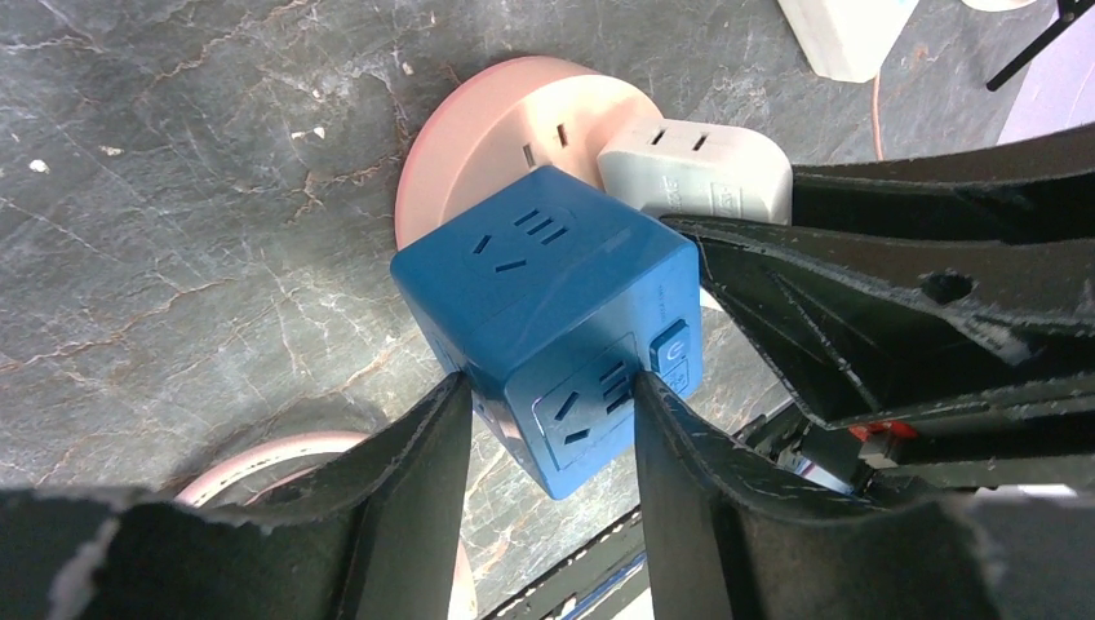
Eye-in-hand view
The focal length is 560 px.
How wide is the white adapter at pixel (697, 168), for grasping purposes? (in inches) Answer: 1.0
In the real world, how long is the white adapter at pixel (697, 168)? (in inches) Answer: 2.1
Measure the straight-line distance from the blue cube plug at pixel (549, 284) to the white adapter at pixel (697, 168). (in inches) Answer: 2.1
